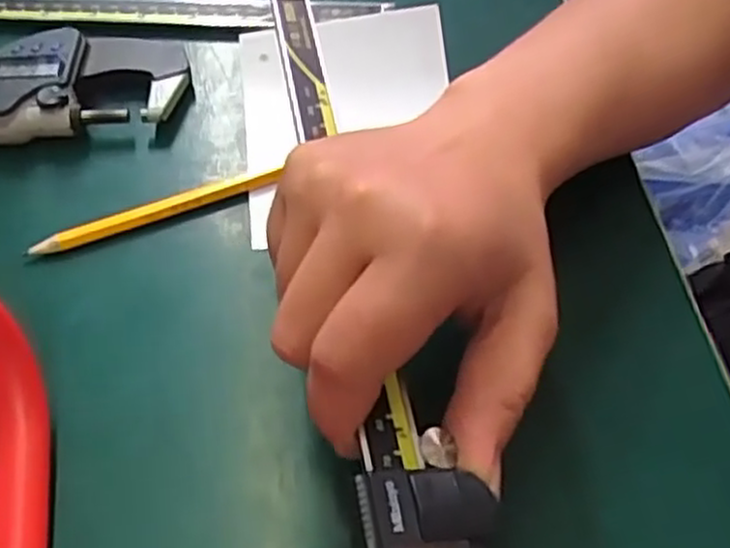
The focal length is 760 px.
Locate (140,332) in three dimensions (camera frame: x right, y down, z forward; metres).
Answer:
(-0.087, 0.023, 0.284)

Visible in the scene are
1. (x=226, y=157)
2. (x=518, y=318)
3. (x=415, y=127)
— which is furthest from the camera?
(x=226, y=157)

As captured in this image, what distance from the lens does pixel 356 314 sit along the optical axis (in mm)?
194

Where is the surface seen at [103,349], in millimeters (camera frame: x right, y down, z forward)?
(-101, 29, 281)

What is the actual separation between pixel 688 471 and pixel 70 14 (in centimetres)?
32.4

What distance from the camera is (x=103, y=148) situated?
326 mm

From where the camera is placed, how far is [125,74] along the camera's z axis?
1.079ft

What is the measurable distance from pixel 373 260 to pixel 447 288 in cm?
1.9

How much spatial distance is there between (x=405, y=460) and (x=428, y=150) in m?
0.089

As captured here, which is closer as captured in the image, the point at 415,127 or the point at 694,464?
the point at 415,127

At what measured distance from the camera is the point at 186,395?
276 millimetres

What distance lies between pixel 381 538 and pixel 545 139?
13.0 cm

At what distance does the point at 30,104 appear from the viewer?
0.306 m

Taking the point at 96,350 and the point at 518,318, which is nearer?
the point at 518,318

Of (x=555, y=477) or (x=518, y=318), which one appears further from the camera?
(x=555, y=477)

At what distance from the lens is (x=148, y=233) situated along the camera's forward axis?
0.302 m

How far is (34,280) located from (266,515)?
0.133 metres

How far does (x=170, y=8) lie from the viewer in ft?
1.157

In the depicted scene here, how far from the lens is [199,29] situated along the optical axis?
13.93 inches

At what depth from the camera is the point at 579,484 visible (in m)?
0.273

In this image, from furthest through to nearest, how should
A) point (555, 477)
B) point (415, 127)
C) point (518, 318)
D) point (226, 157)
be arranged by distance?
point (226, 157), point (555, 477), point (415, 127), point (518, 318)

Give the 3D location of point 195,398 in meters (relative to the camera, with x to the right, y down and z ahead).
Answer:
(-0.063, 0.046, 0.275)
